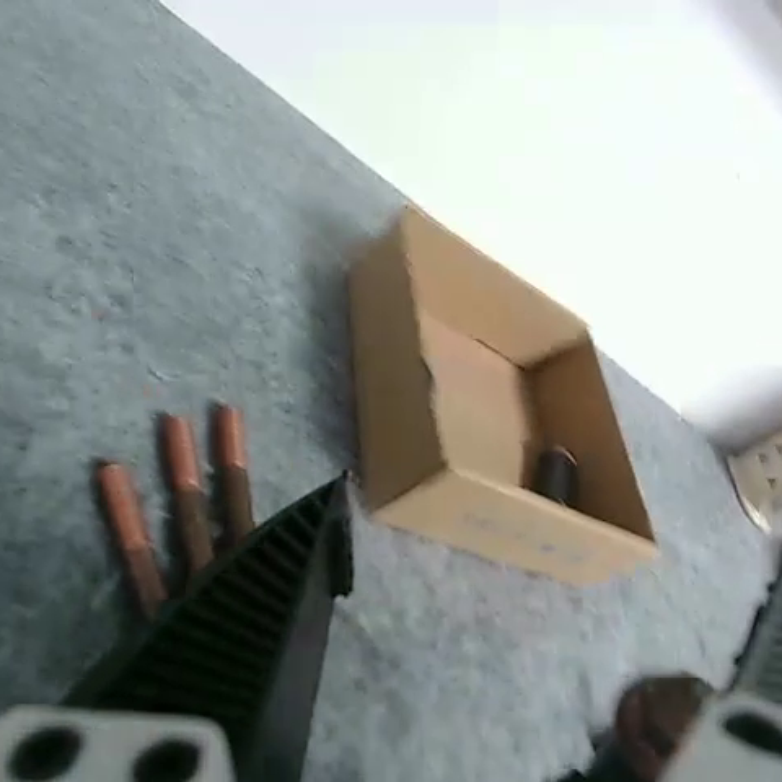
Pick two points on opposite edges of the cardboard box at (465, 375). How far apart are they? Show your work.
Real span ≈ 18.3 cm
Endpoints: (412, 208), (527, 569)
Span in the image = √((527 − 412)² + (569 − 208)²) = 379 px
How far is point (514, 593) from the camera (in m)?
0.344
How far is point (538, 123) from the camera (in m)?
0.454
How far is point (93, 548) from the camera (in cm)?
21.6
